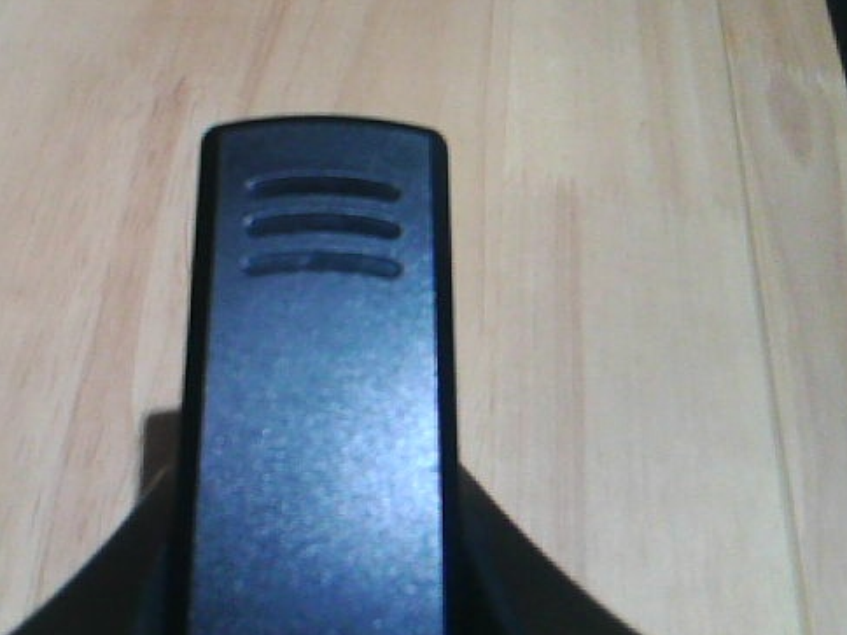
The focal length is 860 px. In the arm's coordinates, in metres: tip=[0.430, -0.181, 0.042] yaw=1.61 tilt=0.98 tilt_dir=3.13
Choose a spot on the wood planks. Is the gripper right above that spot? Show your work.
Wood planks: at (616, 277)
Spot straight below the gripper: (314, 525)
Offset right in the image ≈ 0.084 m
Offset up in the image ≈ 0.090 m
Image right, in the arm's axes = (cos(yaw), sin(yaw)) = (cos(1.61), sin(1.61)) = (-0.039, 0.999)
Image up, in the arm's axes = (-sin(yaw), cos(yaw)) = (-0.999, -0.039)
Move = offset right × image right + offset up × image up = 0.084 × (-0.039, 0.999) + 0.090 × (-0.999, -0.039) = (-0.093, 0.080) m
Goal = tip + move = (0.430, -0.181) + (-0.093, 0.080) = (0.337, -0.101) m
Distance to move = √((-0.093)² + 0.080²) = 0.123 m
Lined up (within 0.02 m)? 0.123 ≥ 0.02, so no
